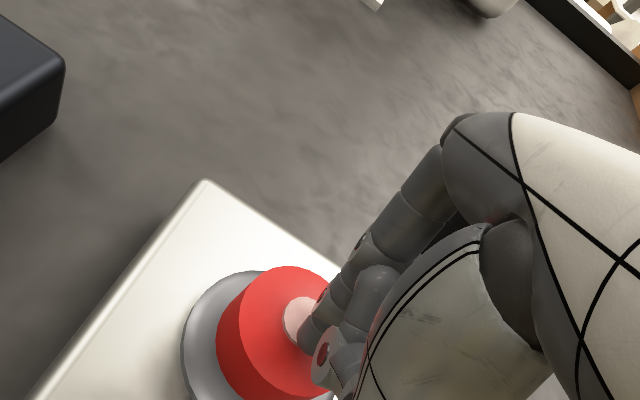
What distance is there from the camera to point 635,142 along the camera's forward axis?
86.6 centimetres

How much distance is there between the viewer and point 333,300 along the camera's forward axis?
0.547ft

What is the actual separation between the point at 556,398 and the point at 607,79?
0.85 meters

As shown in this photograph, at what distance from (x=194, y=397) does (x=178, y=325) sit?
0.105ft

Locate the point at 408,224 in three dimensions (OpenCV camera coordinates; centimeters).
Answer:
(2.7, 0.8, 14.7)

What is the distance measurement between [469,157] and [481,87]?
1.878 ft

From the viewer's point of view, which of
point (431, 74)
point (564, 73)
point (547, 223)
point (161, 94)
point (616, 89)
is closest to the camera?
point (547, 223)

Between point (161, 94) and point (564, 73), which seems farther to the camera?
point (564, 73)

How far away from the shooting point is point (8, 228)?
0.779 feet

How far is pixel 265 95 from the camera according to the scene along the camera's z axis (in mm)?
394

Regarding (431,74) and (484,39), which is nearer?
(431,74)

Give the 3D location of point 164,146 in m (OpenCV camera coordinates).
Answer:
(-0.103, -0.036, 0.314)

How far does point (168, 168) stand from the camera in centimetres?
30.6

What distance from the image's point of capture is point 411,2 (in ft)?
2.17

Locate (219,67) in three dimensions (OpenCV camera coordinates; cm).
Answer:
(-8.1, -10.7, 38.3)

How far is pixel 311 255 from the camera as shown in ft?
0.89

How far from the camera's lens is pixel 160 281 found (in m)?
0.22

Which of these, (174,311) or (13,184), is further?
(13,184)

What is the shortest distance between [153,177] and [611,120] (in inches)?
33.82

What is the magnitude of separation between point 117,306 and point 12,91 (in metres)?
0.11

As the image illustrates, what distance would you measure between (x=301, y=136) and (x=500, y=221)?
0.31 metres

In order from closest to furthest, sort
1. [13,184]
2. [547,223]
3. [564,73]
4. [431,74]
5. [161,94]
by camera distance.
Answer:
[547,223] < [13,184] < [161,94] < [431,74] < [564,73]

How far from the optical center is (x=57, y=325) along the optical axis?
226 millimetres
